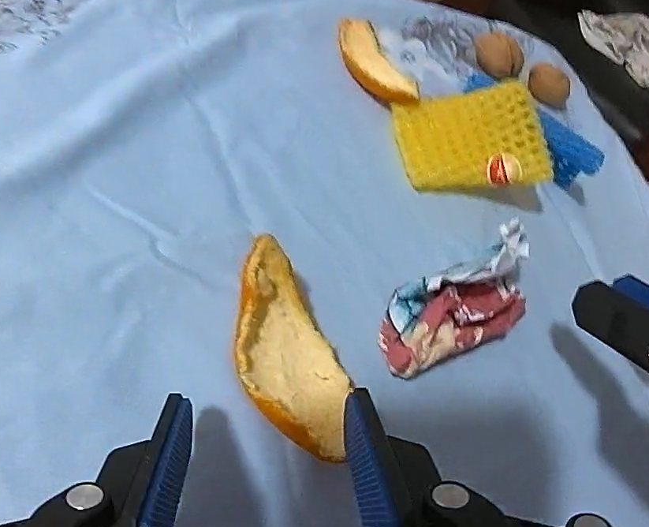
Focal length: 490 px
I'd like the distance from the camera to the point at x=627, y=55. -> Approximately 108.0 cm
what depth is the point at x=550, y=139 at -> Approximately 24.9 cm
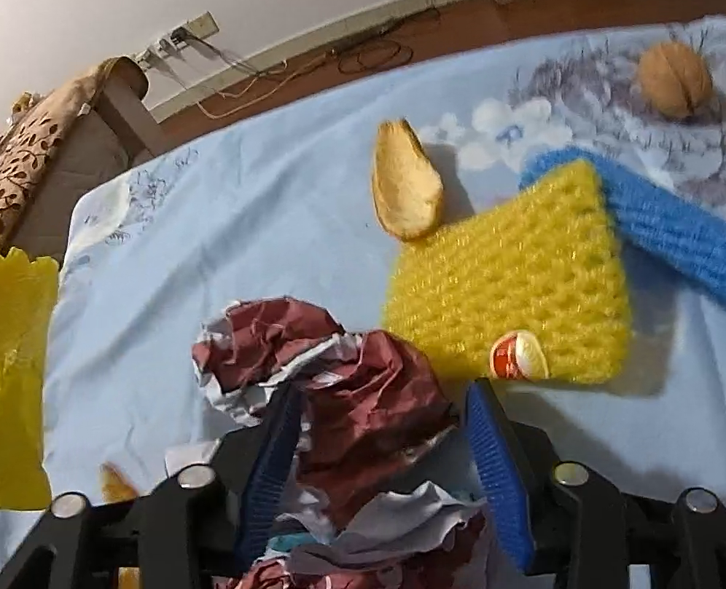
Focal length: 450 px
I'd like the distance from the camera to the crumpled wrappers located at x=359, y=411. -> Approximately 11.5 cm
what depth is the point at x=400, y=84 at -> Approximately 22.0 cm
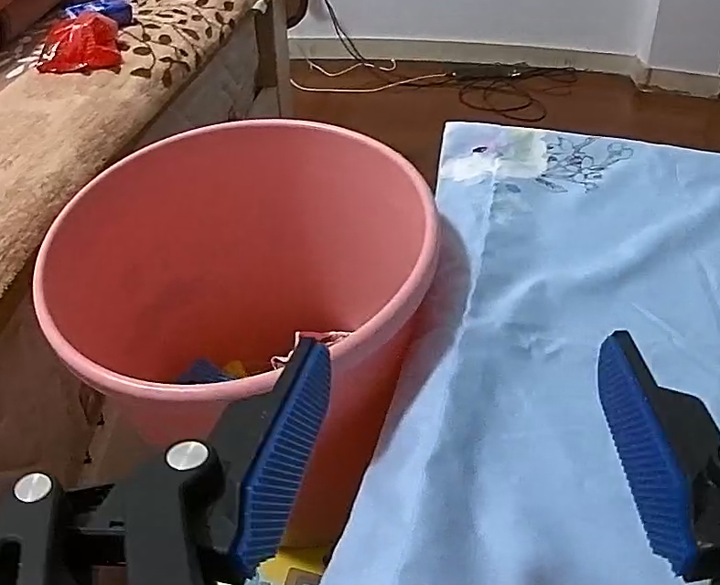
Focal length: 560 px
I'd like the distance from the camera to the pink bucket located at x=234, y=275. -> Approximately 43.3 cm
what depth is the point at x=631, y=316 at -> Approximately 28.2 cm
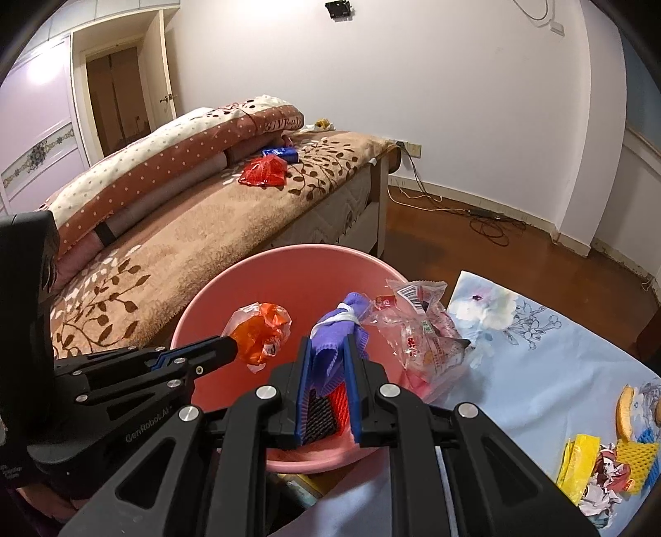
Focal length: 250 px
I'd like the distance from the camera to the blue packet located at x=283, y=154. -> Approximately 52.5 cm
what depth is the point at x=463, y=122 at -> Approximately 111.5 cm
